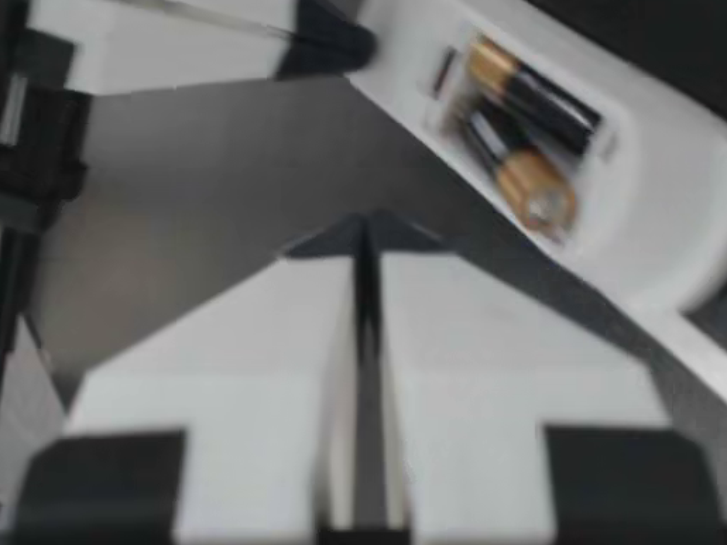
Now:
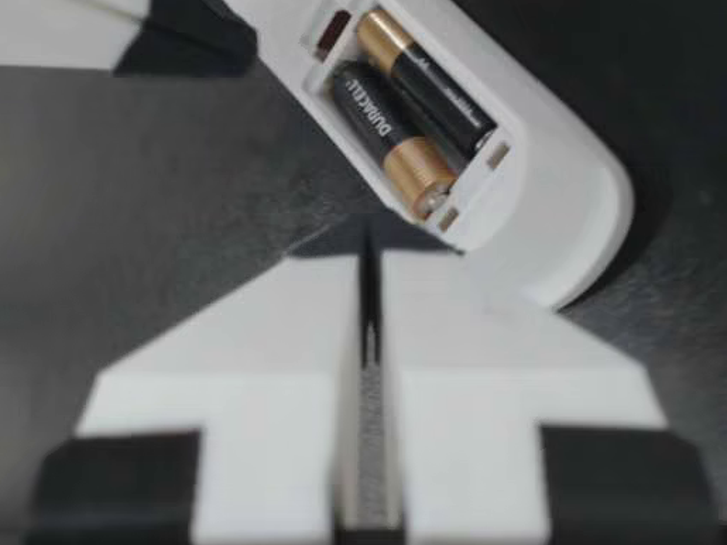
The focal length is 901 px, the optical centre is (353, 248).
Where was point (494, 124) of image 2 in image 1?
[601, 119]
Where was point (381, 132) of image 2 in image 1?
[495, 152]
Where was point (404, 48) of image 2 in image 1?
[509, 68]
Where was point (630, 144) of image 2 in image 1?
out of view
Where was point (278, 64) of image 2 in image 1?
[399, 110]
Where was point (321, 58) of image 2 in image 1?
[436, 97]
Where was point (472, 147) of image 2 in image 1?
[584, 147]
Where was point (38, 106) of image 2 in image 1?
[214, 205]
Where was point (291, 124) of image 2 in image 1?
[428, 173]
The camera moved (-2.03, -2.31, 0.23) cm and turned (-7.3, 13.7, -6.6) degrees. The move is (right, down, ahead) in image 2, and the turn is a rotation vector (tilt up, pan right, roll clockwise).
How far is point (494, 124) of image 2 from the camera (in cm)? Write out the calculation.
In image 1: (601, 119)
Lens distortion: small
Corrected for the turn = (601, 119) rotated by (7.3, -13.7, 6.6) degrees = (402, 23)
Parallax in y = 23 − 124 = -101 px
Pixels from centre = 23 − 248 = -225 px
Depth = (focal length × move down − pixels from centre × move ahead) / parallax = (901 × (-2.31) − (-225) × 0.23) / (-101) = (-2081.31 − (-51.75)) / (-101) = -2029.56 / (-101) = 20.1 cm
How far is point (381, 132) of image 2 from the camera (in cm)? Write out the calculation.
In image 1: (495, 152)
Lens distortion: small
Corrected for the turn = (495, 152) rotated by (7.3, -13.7, 6.6) degrees = (296, 40)
Parallax in y = 40 − 132 = -92 px
Pixels from centre = 40 − 248 = -208 px
Depth = (focal length × move down − pixels from centre × move ahead) / parallax = (901 × (-2.31) − (-208) × 0.23) / (-92) = (-2081.31 − (-47.84)) / (-92) = -2033.47 / (-92) = 22.1 cm
